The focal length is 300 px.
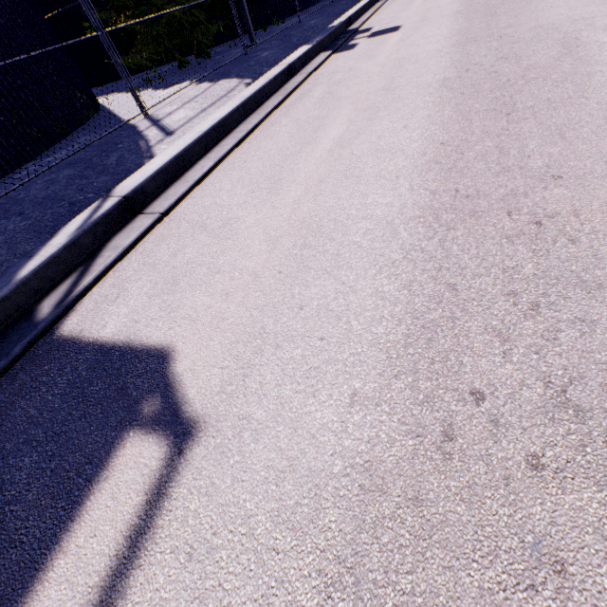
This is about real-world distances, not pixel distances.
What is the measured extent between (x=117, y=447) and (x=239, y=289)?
1.16m

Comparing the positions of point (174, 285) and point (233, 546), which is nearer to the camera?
point (233, 546)

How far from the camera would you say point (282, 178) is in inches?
128

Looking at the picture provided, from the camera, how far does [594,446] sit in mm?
1098

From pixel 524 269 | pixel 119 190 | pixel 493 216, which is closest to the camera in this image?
pixel 524 269

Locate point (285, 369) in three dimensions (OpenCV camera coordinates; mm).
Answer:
(-95, 355, 1635)

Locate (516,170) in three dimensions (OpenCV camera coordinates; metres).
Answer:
(1.64, -1.02, 2.33)

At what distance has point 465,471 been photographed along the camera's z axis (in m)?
1.14

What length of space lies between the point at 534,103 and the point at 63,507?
15.6 feet

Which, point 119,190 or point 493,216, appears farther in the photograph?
point 119,190

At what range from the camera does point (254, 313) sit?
1980 millimetres

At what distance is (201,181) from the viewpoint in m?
3.75

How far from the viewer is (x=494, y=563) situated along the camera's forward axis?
37.8 inches

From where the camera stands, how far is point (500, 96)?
331cm

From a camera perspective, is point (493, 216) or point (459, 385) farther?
point (493, 216)

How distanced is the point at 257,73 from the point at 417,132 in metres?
6.97

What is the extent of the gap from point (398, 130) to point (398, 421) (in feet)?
10.6

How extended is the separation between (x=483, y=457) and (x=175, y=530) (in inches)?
49.5

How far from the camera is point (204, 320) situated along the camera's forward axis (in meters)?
2.05

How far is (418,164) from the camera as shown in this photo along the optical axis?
275 cm

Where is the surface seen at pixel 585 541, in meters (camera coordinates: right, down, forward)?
(0.88, 0.74, 0.95)

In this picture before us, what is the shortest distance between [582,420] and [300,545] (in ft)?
3.82

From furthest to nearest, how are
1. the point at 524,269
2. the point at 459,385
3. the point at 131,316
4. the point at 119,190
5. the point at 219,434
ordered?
the point at 119,190 > the point at 131,316 > the point at 524,269 > the point at 219,434 > the point at 459,385
